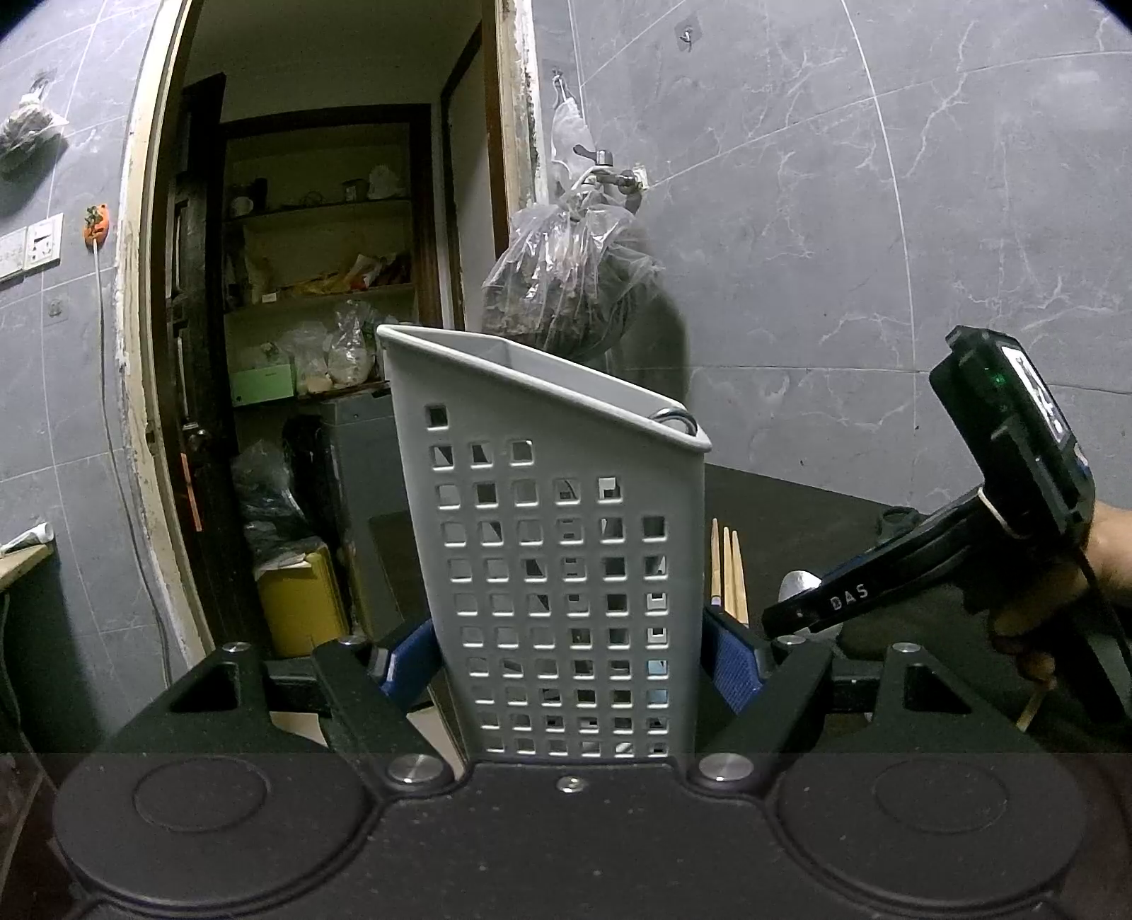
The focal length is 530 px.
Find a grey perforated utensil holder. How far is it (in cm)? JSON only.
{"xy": [556, 502], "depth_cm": 12.7}
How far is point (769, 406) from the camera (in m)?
0.64
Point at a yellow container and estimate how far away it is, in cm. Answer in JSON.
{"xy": [301, 599], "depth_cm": 155.4}
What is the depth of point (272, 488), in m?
1.60
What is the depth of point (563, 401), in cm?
11.7
